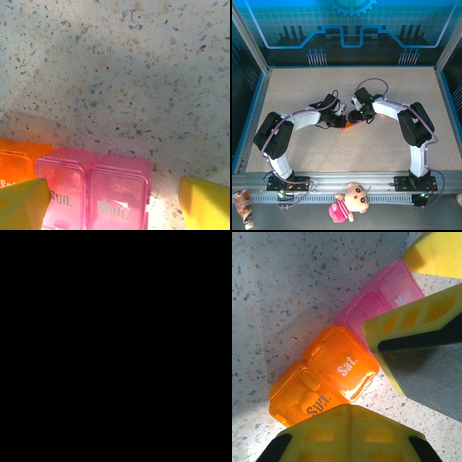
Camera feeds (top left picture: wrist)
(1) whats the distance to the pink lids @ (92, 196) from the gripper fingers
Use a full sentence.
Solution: The distance separating the pink lids @ (92, 196) from the fingertips is 0.4 in.
